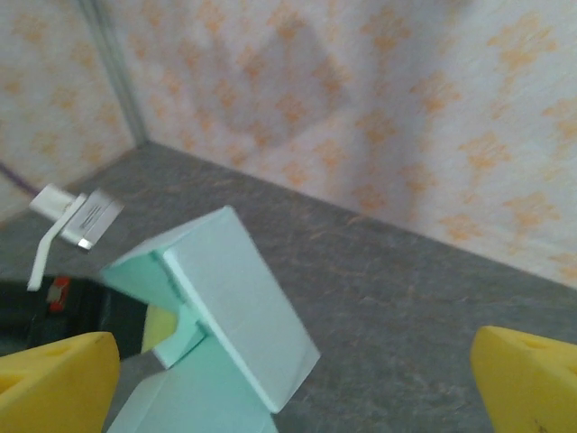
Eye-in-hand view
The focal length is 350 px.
the paper box near (234, 298) distance to camera ... 0.177 m
point (499, 70) depth from viewpoint ... 0.369 m
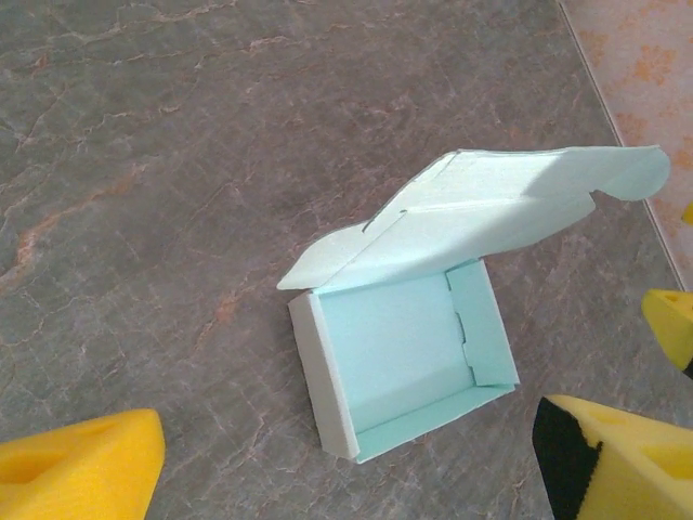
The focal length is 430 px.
the box near (401, 358) distance to camera ... 0.326 m
point (211, 160) depth from viewpoint ... 0.295 m
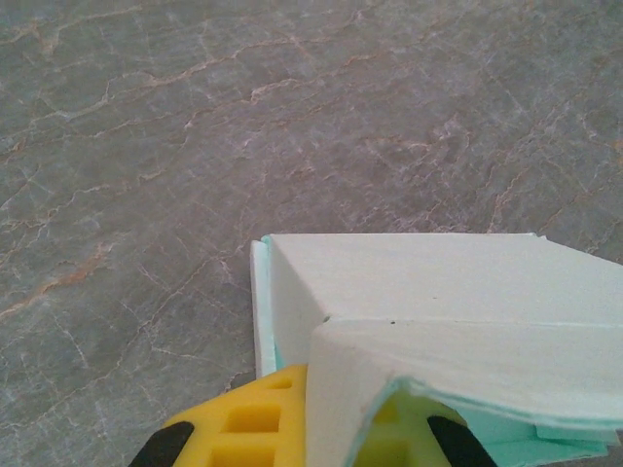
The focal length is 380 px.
point (93, 376) distance to camera ... 0.178 m
point (198, 203) depth from viewpoint ... 0.222 m
